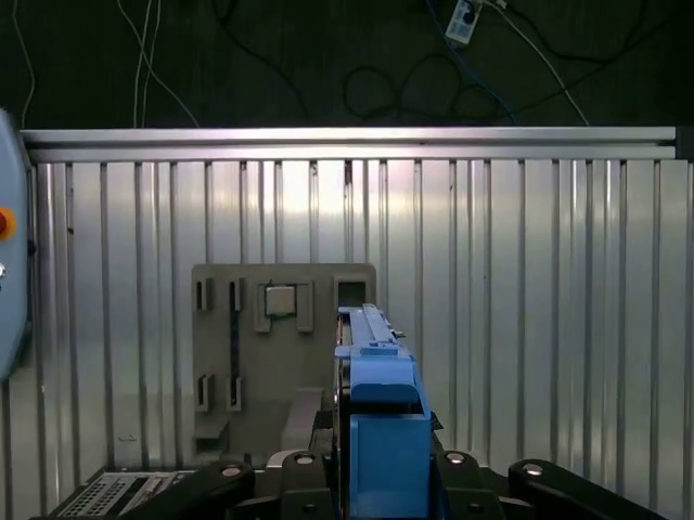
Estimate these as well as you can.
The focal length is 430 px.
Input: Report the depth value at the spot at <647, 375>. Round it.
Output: Close to 50 cm.
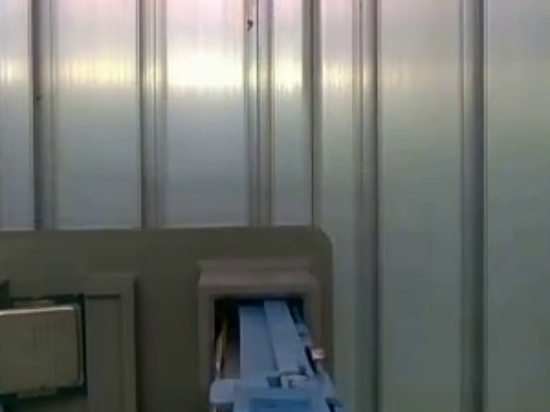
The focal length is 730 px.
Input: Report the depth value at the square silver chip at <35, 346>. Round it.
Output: Close to 25 cm.
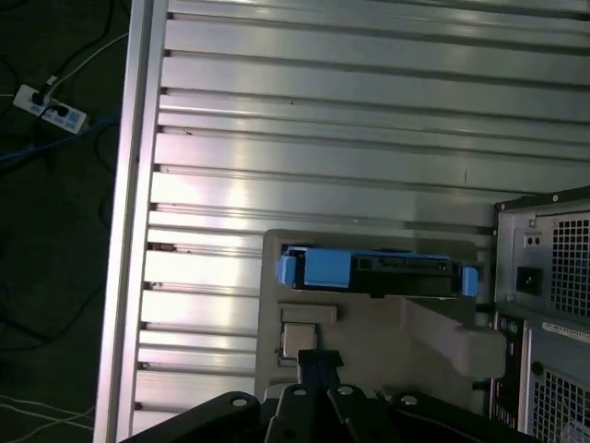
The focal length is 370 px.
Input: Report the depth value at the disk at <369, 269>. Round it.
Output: Close to 22 cm.
